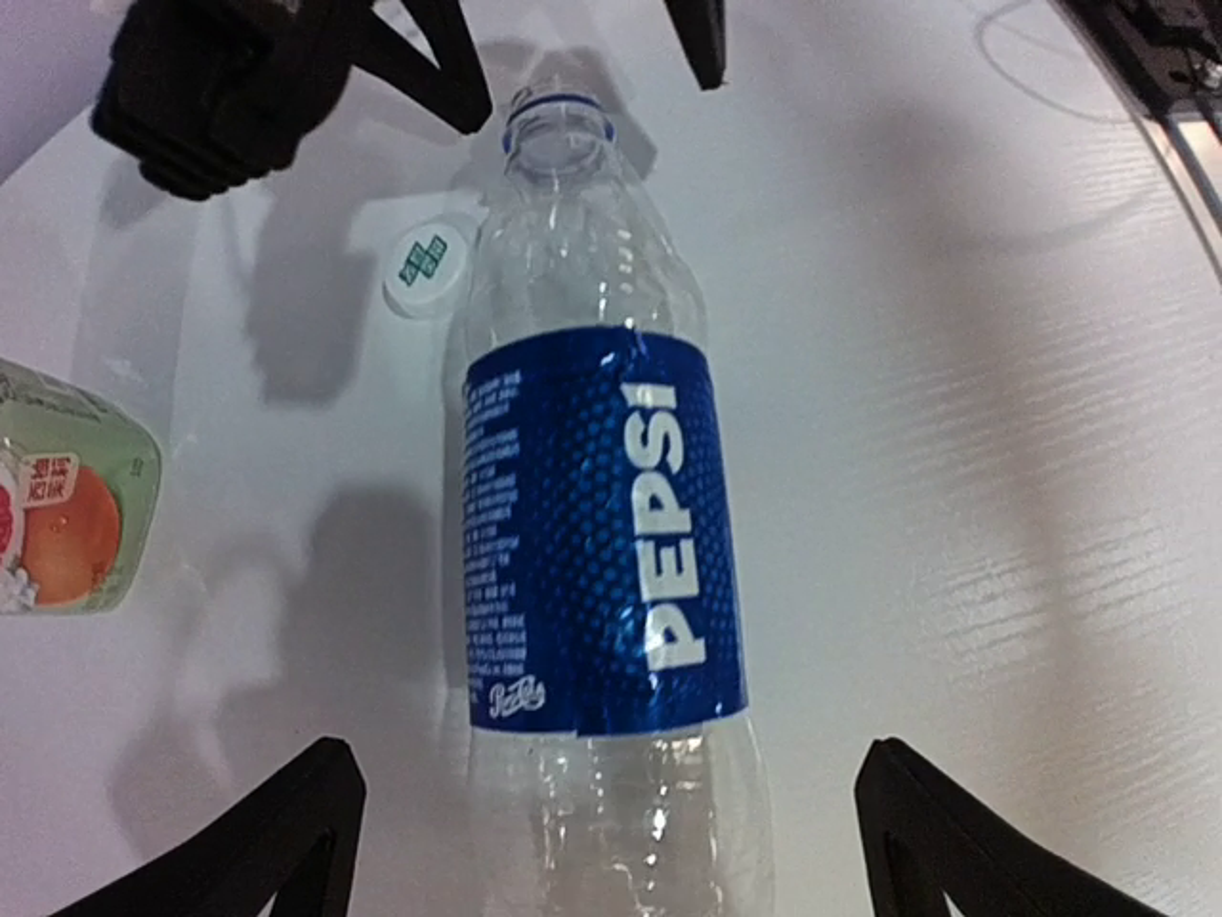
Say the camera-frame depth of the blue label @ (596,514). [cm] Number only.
11.7
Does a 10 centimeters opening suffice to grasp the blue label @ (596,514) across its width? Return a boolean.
true
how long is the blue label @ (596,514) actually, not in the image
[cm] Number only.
7.6
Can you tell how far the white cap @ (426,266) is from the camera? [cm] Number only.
19.8
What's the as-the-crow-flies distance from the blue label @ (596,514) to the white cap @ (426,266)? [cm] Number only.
12.1
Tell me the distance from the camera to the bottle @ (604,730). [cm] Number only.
10.8
